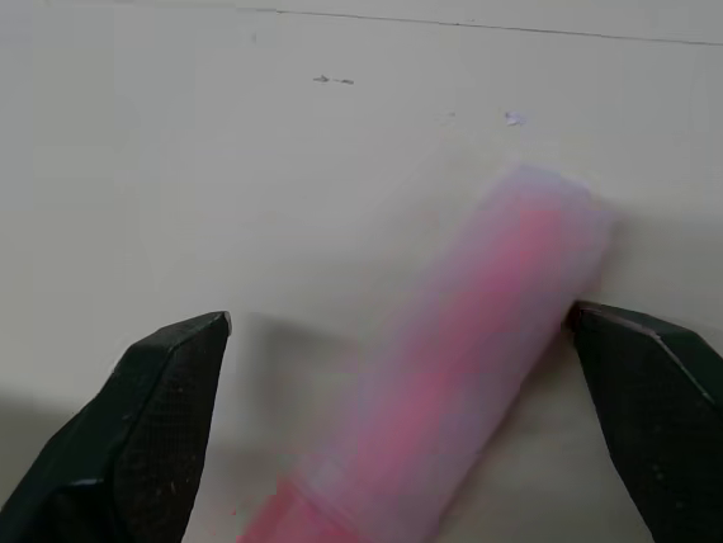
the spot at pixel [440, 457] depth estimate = 9 cm
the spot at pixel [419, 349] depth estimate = 10 cm
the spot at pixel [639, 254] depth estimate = 11 cm
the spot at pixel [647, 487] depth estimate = 8 cm
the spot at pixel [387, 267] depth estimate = 12 cm
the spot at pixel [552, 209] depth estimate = 11 cm
